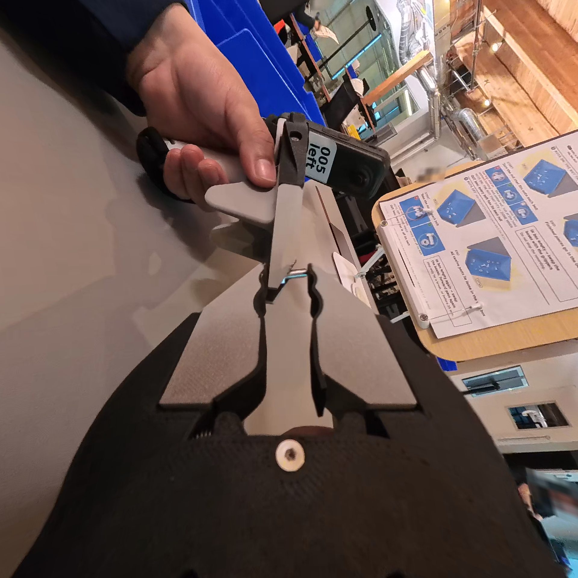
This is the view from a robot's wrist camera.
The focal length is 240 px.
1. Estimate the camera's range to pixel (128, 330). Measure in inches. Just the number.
6
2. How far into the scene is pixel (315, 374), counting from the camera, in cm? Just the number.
7
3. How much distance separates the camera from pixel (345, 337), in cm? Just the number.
8
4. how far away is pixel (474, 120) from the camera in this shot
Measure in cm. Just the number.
484
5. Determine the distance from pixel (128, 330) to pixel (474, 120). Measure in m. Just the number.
6.93
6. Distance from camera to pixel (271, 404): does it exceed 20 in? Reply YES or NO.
NO.
